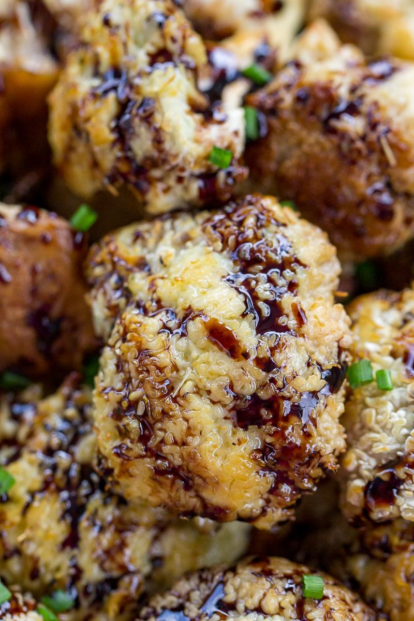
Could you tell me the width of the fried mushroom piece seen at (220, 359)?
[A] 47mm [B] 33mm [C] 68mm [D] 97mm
[B]
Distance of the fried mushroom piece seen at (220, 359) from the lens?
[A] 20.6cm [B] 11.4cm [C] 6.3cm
[B]
